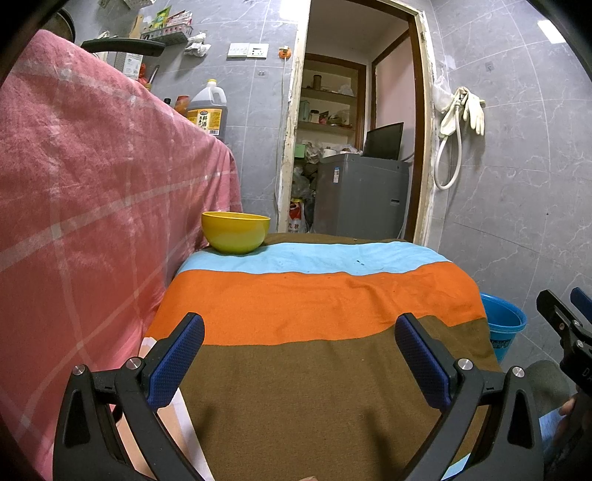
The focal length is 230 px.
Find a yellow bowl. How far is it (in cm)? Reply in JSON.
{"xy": [233, 232], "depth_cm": 37.8}
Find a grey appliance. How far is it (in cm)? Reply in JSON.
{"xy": [360, 201], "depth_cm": 131.7}
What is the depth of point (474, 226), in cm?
78.6
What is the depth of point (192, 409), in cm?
11.5
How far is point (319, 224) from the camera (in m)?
1.66
